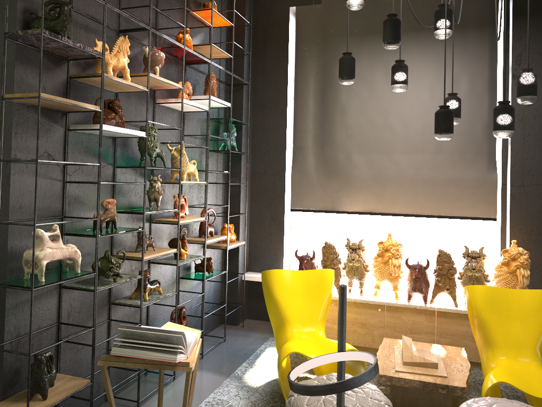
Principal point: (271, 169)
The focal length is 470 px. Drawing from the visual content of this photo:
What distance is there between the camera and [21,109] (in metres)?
2.68

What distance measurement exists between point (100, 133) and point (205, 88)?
1.79 m

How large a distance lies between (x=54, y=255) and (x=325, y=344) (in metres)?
2.13

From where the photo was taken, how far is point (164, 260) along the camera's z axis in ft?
13.1

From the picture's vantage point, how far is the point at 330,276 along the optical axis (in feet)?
13.4

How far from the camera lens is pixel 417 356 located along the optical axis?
346cm

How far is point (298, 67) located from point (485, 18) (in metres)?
2.03

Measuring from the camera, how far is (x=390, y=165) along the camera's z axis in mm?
5090

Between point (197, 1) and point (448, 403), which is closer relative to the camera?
point (448, 403)

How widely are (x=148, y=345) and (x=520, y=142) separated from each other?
379 centimetres

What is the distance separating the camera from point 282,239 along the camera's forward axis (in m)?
5.46

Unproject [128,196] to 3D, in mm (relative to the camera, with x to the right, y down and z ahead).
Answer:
(-1108, 213, 3650)

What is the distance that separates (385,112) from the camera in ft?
16.8

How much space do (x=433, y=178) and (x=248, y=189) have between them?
2076 millimetres

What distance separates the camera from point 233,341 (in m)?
4.80

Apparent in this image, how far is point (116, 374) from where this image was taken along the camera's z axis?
3.54 meters

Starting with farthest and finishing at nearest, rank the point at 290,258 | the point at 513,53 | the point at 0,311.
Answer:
the point at 290,258
the point at 513,53
the point at 0,311

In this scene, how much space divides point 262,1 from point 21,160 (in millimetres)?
3909

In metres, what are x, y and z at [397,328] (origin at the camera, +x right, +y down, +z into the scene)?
(1.20, 1.50, 4.43)

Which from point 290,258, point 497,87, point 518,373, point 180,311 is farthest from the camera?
point 290,258

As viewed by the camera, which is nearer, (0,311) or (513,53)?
(0,311)

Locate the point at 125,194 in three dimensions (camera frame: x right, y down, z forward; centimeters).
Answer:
(-112, 19, 361)
